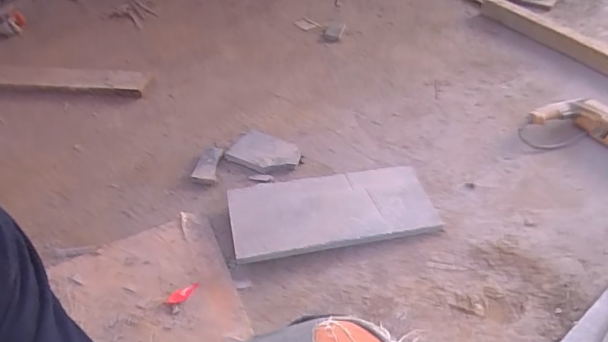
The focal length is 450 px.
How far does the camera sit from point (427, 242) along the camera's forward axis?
96.5 centimetres

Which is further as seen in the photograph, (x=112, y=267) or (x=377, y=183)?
(x=377, y=183)

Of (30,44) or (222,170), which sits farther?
(30,44)

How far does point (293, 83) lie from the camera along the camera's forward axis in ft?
4.900

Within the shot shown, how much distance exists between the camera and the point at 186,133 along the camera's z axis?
1.251 m

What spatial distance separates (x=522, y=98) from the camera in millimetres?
1355

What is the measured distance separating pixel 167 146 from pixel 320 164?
1.363ft

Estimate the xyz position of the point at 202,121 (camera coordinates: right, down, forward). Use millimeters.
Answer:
(-293, -144, 1306)

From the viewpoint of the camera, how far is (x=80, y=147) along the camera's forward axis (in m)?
1.216

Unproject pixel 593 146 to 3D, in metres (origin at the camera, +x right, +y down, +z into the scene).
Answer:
(0.746, -0.063, 1.165)

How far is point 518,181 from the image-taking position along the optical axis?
3.639ft

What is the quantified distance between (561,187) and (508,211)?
0.163 meters

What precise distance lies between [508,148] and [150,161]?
3.075 feet

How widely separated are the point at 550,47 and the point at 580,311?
0.922 meters

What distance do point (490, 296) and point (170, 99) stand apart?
3.377ft

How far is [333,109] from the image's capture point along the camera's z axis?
1349 mm

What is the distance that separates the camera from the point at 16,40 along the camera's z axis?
162.5 cm

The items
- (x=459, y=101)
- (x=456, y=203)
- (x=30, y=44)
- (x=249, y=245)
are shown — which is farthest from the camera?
(x=30, y=44)

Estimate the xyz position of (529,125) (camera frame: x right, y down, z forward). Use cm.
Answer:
(59.5, -12.1, 119.3)

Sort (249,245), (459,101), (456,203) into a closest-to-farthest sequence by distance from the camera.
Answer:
(249,245)
(456,203)
(459,101)

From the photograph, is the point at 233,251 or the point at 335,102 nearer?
the point at 233,251

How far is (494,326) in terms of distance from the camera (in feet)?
2.727

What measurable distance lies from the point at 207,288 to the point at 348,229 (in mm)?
314
